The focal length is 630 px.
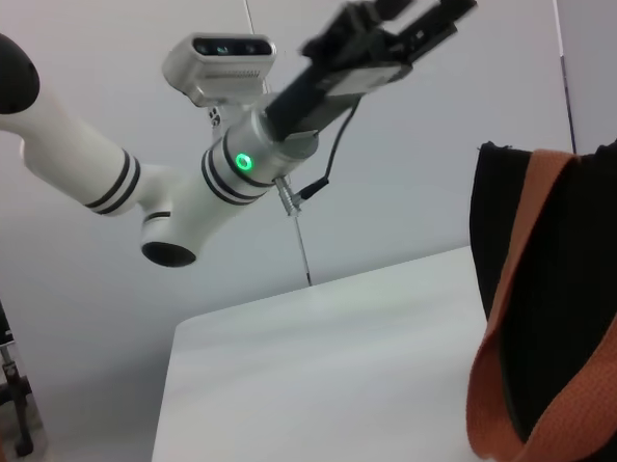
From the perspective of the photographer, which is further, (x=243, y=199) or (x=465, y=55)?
(x=465, y=55)

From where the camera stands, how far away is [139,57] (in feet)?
2.528

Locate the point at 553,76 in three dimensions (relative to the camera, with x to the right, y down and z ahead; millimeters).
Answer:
(329, -209, 856)

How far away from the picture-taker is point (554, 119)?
86.9 cm

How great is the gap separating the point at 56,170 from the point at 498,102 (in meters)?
0.589

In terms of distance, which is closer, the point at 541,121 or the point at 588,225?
the point at 588,225

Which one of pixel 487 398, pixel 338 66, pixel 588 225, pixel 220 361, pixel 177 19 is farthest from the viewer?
pixel 177 19

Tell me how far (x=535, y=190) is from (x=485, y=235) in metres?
0.078

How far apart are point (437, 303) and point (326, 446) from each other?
274 mm

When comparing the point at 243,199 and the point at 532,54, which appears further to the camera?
the point at 532,54

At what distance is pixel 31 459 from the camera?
195.0 centimetres

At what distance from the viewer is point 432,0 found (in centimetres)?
81.2

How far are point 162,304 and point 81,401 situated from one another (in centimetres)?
16.6

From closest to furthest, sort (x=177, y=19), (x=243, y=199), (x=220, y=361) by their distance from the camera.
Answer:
(x=243, y=199) < (x=220, y=361) < (x=177, y=19)

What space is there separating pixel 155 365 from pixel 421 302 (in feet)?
1.226

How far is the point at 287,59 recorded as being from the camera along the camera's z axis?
0.799m

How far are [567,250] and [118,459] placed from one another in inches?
28.94

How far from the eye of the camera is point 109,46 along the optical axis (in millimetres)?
763

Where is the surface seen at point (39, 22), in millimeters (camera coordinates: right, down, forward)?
(-314, -244, 745)

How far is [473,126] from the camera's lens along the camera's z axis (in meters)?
0.855

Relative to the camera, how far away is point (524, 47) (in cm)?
84.3

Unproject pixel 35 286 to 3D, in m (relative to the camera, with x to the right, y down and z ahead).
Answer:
(-0.343, 0.069, 0.798)

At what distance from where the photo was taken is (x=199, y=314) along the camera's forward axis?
2.749 feet
